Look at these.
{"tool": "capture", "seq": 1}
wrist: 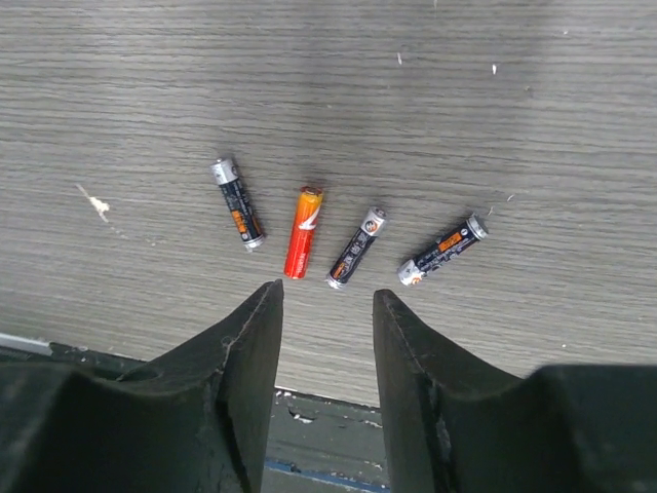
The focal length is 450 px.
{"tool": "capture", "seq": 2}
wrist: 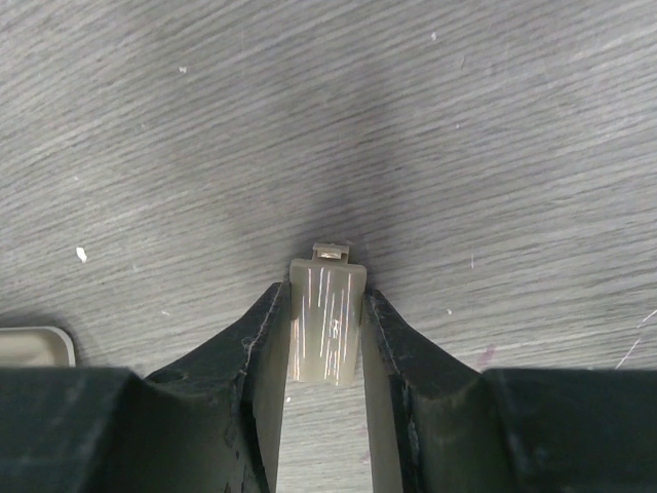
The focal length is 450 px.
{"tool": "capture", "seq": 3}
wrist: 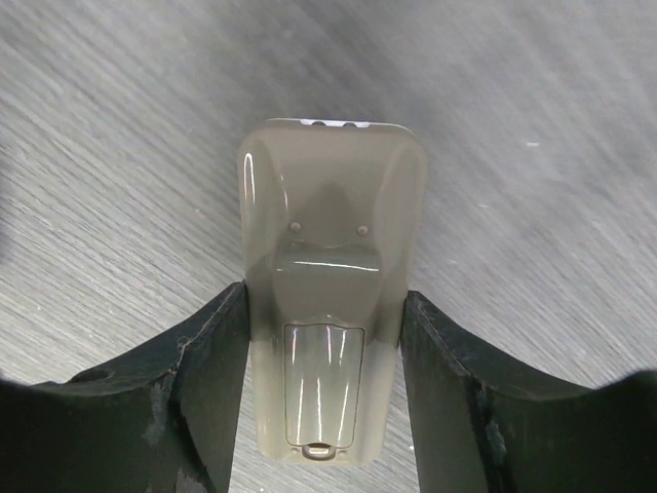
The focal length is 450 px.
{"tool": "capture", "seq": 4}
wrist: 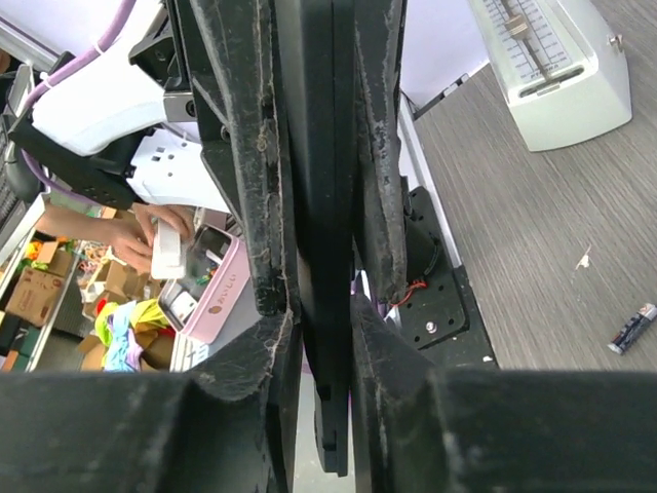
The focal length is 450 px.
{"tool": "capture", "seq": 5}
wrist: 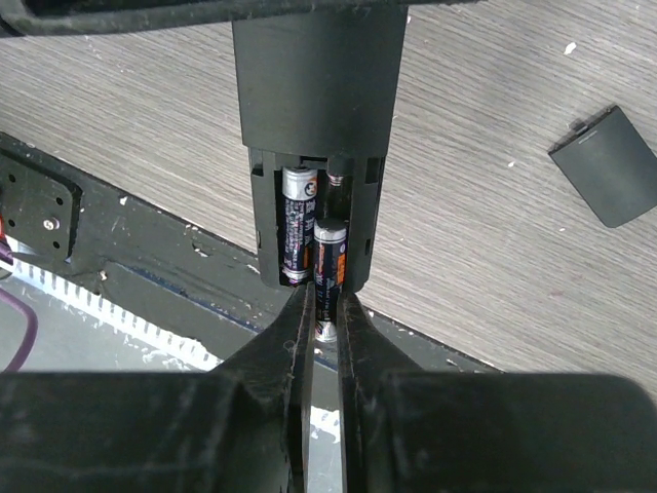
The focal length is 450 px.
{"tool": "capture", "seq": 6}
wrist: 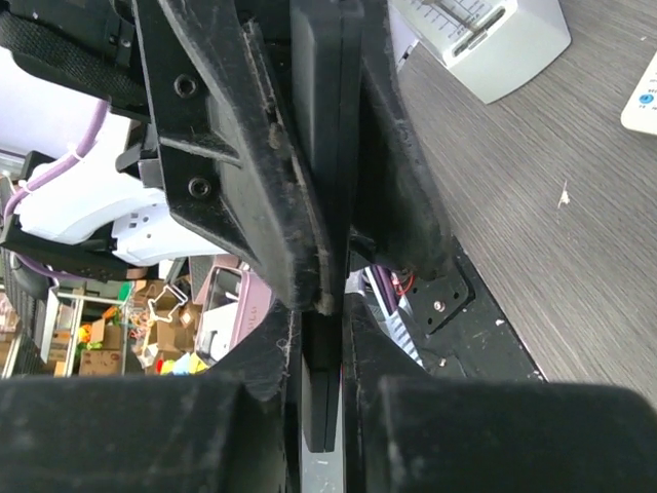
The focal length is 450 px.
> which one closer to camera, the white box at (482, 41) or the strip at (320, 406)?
The closer one is the strip.
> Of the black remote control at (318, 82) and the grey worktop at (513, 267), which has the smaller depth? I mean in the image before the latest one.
The black remote control is the nearer one.
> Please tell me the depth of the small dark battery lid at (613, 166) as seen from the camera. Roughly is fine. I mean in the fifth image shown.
The camera is 23 cm from the small dark battery lid at (613, 166).
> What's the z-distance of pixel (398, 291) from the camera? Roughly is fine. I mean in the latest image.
Roughly 49 cm.
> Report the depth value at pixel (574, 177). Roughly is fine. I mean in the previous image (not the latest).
I'd say 23 cm.
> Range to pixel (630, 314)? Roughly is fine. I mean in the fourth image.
I'd say 32 cm.
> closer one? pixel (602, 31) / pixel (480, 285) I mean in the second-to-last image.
Pixel (602, 31) is nearer the lens.
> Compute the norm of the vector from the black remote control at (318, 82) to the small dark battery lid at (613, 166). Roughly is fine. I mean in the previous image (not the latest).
About 20 cm apart.
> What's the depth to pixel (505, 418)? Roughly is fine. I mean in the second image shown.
Looks like 3 cm.
